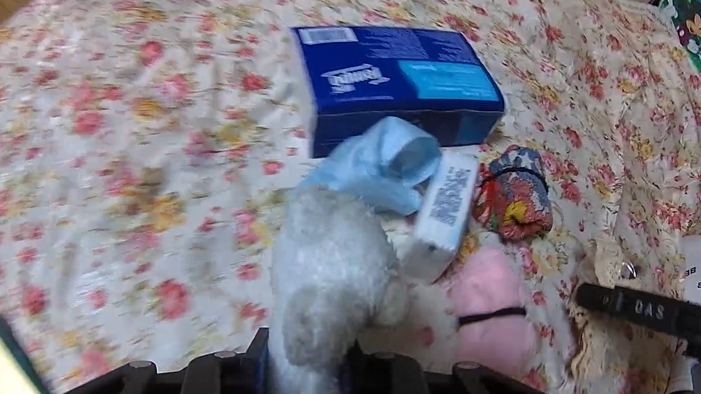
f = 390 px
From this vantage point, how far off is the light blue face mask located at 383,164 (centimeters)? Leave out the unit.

21.9

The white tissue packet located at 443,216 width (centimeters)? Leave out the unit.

2.8

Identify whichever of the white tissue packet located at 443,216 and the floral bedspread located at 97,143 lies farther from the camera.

floral bedspread

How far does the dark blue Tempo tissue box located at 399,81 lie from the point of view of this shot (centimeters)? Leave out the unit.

24.3

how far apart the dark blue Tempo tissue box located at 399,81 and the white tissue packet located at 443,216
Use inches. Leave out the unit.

4.1

